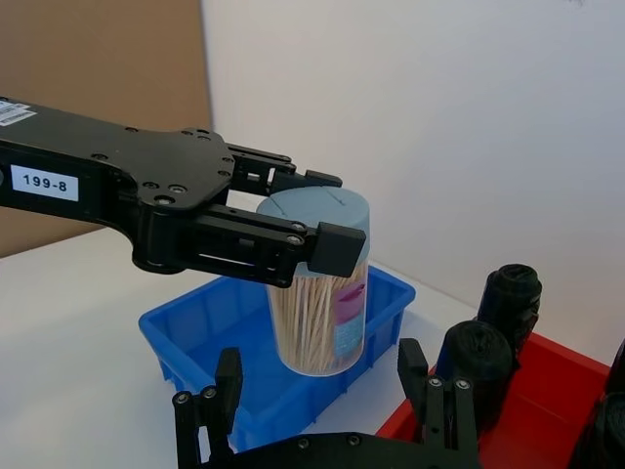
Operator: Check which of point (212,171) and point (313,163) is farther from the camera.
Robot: point (313,163)
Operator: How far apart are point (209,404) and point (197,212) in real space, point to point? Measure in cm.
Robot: 6.8 cm
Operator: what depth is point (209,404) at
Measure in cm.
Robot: 13.5 cm
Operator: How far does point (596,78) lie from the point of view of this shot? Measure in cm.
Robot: 34.3 cm
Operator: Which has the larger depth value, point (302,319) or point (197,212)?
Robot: point (302,319)
